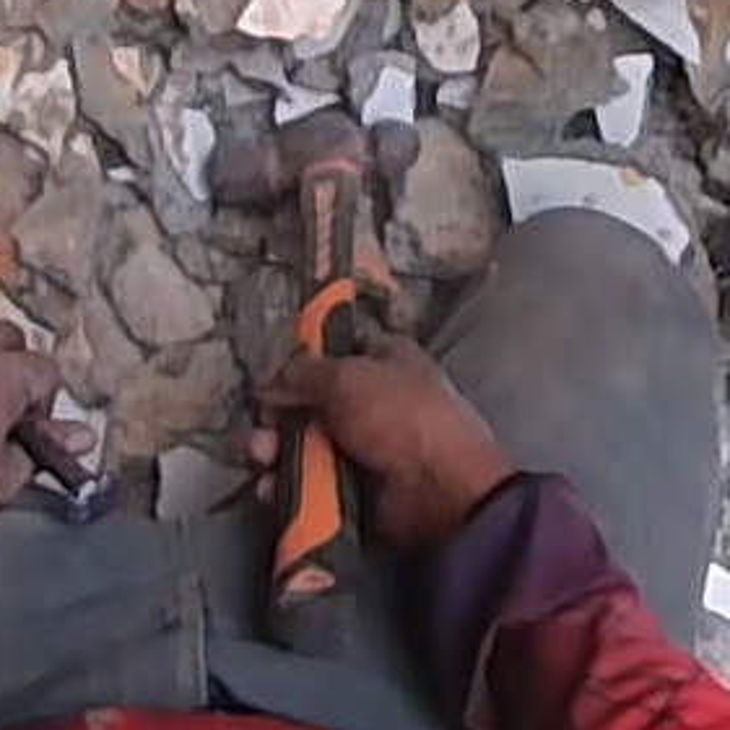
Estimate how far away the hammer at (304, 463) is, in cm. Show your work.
Edges: (338, 111), (273, 645)
True span across the line of sight ≈ 26.4 cm
Span in the image = √((338 − 273)² + (645 − 111)²) = 538 px
Focal length ≈ 1480 px
Depth = focal length × true span / span in the image = 1480 × 26.4 / 538 = 72.6 cm
